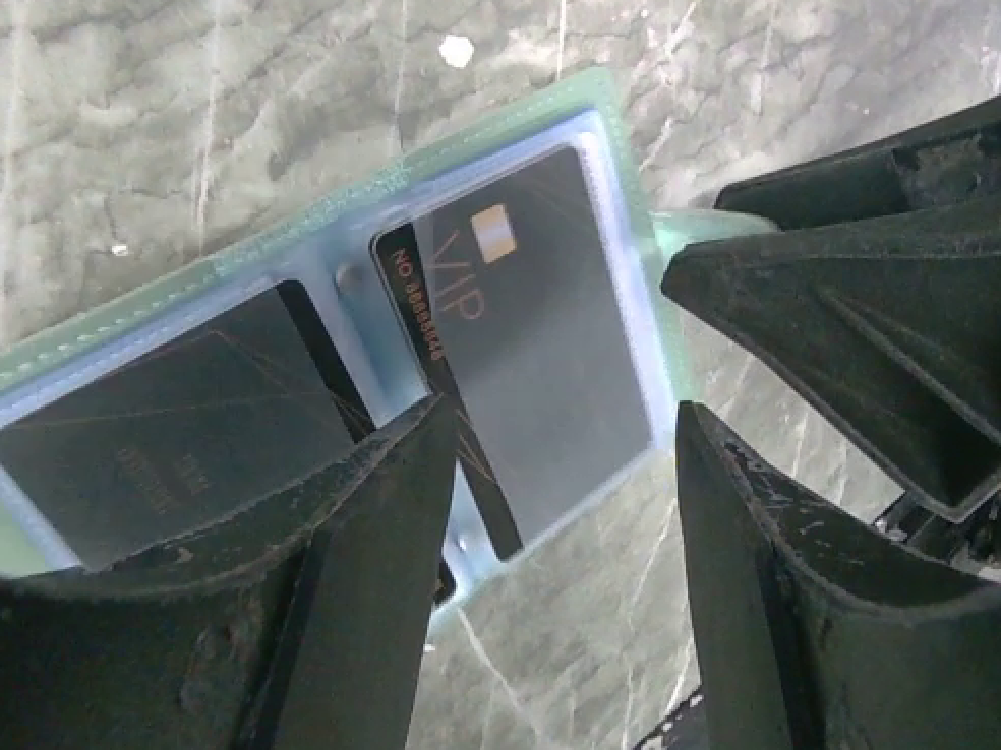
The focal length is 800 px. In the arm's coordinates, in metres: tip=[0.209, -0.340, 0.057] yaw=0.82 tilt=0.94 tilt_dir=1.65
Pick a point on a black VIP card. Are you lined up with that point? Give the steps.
Black VIP card: pixel (501, 279)
Where the gripper would land if it went straight down: (488, 379)
Gap right in the image ≈ 0.004 m
Gap up in the image ≈ 0.023 m
Image right, in the arm's axes = (cos(yaw), sin(yaw)) = (cos(0.82), sin(0.82)) = (0.682, 0.731)
Image up, in the arm's axes = (-sin(yaw), cos(yaw)) = (-0.731, 0.682)
Move = gap right * image right + gap up * image up = 0.004 * (0.682, 0.731) + 0.023 * (-0.731, 0.682) = (-0.014, 0.019) m
New position = tip + move = (0.209, -0.340) + (-0.014, 0.019) = (0.195, -0.321) m
Length of the move = sqrt((-0.014)^2 + 0.019^2) = 0.024 m
Lined up (within 0.02 m)? 0.024 >= 0.02, so no
